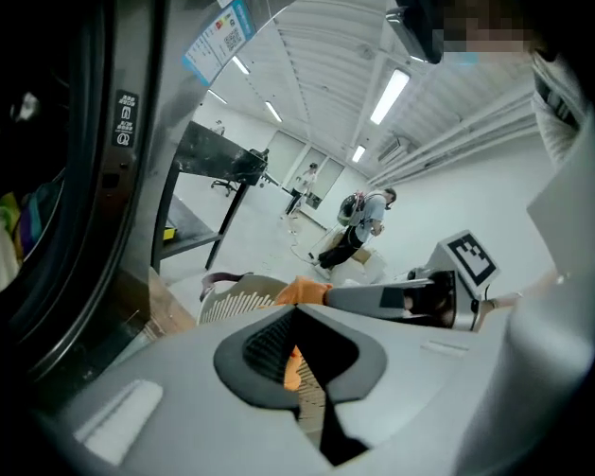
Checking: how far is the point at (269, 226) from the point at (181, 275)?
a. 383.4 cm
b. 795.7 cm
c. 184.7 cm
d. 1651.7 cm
c.
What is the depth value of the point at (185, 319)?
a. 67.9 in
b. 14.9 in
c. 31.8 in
b.
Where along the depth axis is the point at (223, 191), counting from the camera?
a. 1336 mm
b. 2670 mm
b.
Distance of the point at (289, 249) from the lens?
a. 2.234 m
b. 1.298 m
a.
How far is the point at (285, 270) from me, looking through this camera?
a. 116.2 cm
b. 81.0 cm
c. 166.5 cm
c.
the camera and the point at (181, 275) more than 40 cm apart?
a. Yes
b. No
a.
